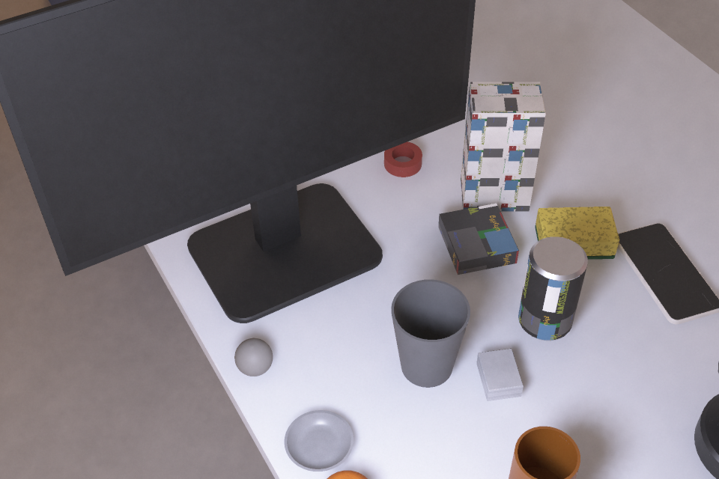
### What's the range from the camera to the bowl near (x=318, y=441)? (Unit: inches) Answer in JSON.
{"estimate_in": 42.5}

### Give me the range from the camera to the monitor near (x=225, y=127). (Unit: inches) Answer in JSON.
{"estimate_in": 42.2}

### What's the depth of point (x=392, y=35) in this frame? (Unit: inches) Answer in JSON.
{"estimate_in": 43.5}

